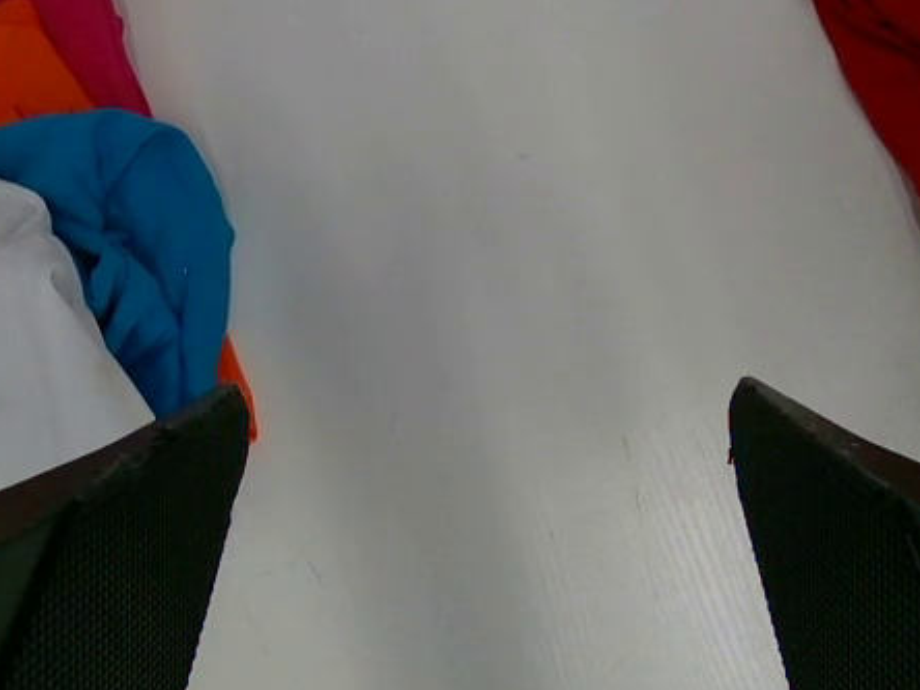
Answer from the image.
If the end effector travels 70cm straight along where it's pointed, does it stop short of the orange t-shirt at column 1, row 73?
nope

Would the gripper have to move left or right to meet the orange t-shirt at column 1, row 73?
left

